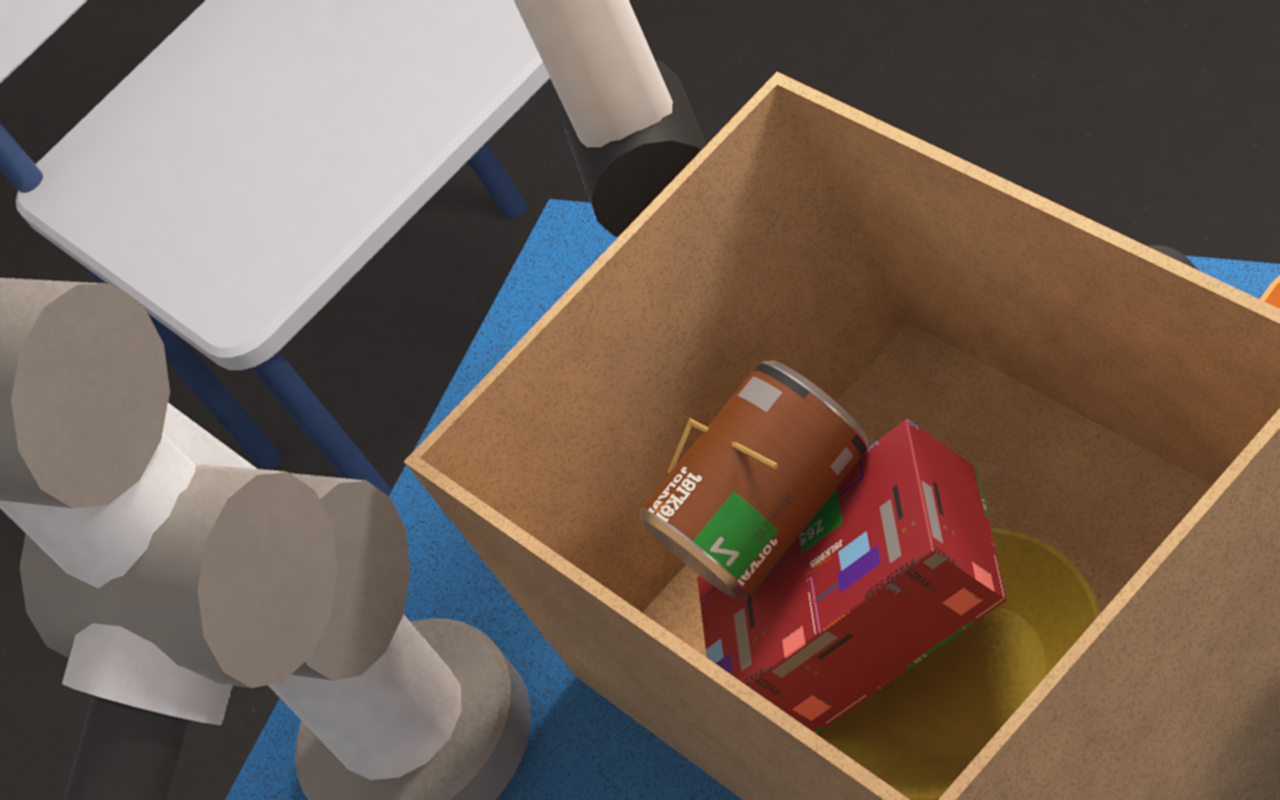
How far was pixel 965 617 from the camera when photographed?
1489mm

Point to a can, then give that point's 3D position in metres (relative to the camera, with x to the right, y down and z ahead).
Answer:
(742, 494), at (0.053, 0.049, 1.494)

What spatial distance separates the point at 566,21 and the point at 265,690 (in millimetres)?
1411

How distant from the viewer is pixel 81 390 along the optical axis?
1.345 meters

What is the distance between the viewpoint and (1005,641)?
5.126 feet

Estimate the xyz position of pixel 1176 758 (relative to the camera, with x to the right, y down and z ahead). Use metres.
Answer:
(0.254, 0.170, 1.364)

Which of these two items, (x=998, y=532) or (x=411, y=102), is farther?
(x=411, y=102)

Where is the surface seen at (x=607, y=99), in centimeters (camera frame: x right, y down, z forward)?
(-1.8, -16.7, 160.5)

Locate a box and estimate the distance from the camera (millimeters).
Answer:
(864,583), 1481 millimeters

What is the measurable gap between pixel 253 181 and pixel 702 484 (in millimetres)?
1165

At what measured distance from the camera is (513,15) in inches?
101.00

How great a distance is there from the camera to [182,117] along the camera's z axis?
267.6 cm

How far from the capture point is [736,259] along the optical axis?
1.618 meters

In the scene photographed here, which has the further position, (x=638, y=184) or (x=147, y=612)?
(x=638, y=184)

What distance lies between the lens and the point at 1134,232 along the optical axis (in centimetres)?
273.6

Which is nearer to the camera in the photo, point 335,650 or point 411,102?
point 335,650

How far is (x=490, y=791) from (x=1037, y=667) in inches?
12.72

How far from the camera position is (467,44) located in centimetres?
256.7

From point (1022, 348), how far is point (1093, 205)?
118.4cm
